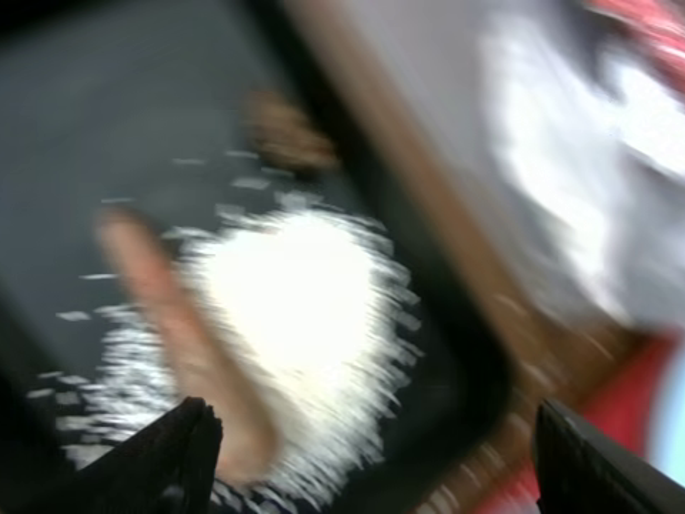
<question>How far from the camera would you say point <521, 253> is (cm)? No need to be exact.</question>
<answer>The camera is 25 cm from point <521, 253>.</answer>
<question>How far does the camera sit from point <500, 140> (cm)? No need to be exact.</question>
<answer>25 cm from the camera.</answer>
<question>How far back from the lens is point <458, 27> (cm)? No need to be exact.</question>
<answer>That's 25 cm.</answer>
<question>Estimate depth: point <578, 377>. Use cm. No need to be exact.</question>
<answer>The camera is 26 cm from point <578, 377>.</answer>
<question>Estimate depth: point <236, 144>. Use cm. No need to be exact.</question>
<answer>It's 22 cm away.</answer>
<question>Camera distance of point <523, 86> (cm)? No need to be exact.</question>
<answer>Around 25 cm.</answer>
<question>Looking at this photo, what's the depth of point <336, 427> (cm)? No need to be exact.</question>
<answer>Depth: 22 cm.</answer>
